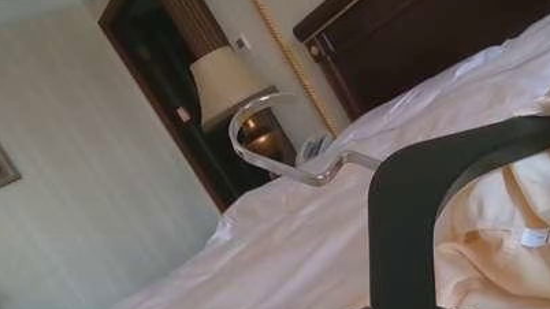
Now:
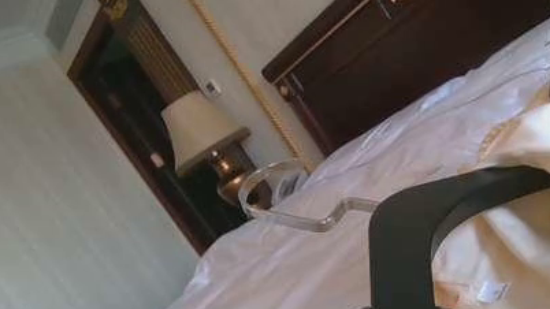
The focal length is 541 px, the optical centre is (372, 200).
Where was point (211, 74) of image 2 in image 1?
[241, 30]
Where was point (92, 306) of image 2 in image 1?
[115, 255]
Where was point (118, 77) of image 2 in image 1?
[148, 28]
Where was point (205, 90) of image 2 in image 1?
[235, 46]
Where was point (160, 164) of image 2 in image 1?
[186, 119]
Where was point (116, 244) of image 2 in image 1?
[141, 195]
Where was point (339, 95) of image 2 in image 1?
[371, 58]
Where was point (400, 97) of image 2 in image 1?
[432, 64]
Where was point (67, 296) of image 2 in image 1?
[91, 242]
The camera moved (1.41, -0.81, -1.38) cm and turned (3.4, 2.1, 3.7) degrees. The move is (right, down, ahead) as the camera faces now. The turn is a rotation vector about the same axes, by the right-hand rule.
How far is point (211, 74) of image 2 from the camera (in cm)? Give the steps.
In image 1: (241, 30)
Lens distortion: small
Corrected for the turn = (241, 30) rotated by (-3.4, -2.1, -3.7) degrees = (212, 72)
Disparity in y = 72 - 74 = -2 px, too small to triangulate
Depth by eye ≈ 288.0 cm
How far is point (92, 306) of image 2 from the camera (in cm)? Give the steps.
In image 1: (115, 255)
Lens distortion: small
Corrected for the turn = (115, 255) rotated by (-3.4, -2.1, -3.7) degrees = (93, 307)
Disparity in x = 93 - 92 = 1 px, too small to triangulate
Depth by eye ≈ 339.1 cm
